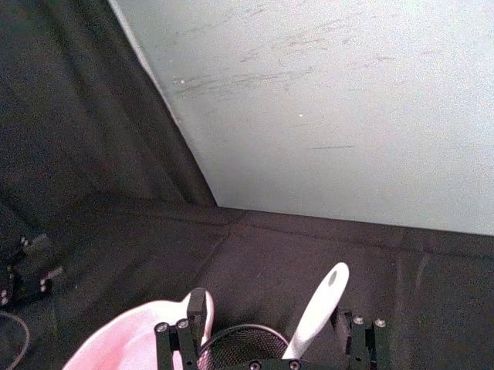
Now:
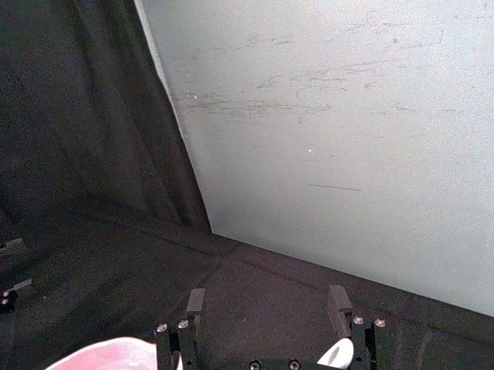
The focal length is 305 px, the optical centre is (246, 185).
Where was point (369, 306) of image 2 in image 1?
[370, 244]
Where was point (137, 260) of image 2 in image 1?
[153, 241]
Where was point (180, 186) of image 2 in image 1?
[182, 171]
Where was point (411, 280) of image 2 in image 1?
[416, 224]
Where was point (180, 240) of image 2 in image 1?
[190, 217]
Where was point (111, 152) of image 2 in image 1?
[111, 148]
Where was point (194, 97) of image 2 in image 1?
[181, 82]
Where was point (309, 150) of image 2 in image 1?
[300, 115]
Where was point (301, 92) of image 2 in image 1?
[283, 59]
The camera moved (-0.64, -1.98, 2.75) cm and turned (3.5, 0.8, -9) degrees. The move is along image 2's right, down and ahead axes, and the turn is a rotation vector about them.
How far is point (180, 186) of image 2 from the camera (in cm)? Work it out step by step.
In image 1: (182, 171)
Lens distortion: small
Without the rotation = (182, 171) rotated by (-3.5, -0.8, 9) degrees = (179, 179)
Shift in y = 179 - 186 = -7 px, too small to triangulate
Estimated depth ≈ 95.3 cm
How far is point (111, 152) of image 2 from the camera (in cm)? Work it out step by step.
In image 1: (111, 148)
Lens distortion: small
Without the rotation = (111, 148) rotated by (-3.5, -0.8, 9) degrees = (113, 146)
Shift in y = 146 - 152 = -6 px, too small to triangulate
Estimated depth ≈ 86.1 cm
